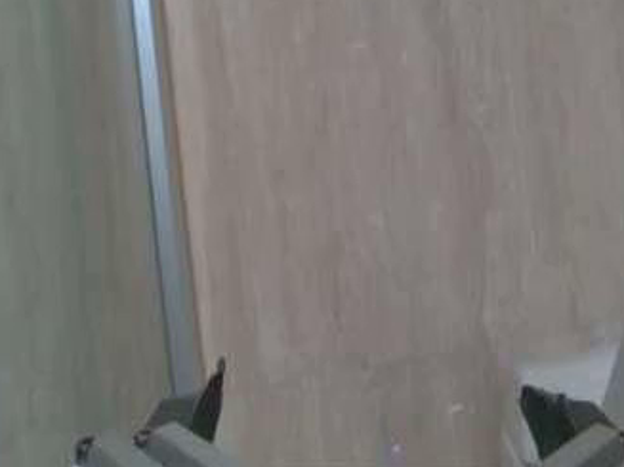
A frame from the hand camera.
What's the distance between the spot at pixel 239,122 and the spot at pixel 172,81? Report lengths in cm. Answer in JSON. -> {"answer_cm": 10.3}
What's the distance between the spot at pixel 75,170 and the spot at pixel 573,20? Report lengths in cm. Answer in JSON. -> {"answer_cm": 61.9}
What's the distance between the spot at pixel 84,351 and the spot at pixel 596,340? Report lengths in cm. Answer in JSON. -> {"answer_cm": 59.2}
How much distance separates the camera from the spot at pixel 596,340? Report lengths in cm. Answer in JSON. -> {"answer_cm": 74.2}
Is the spot at pixel 84,351 nearer than 30 cm to the camera or not? Answer in JSON. -> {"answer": false}
What's the camera's distance to the spot at pixel 573,20? Report lengths in cm. Answer in JSON. -> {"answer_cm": 77.6}
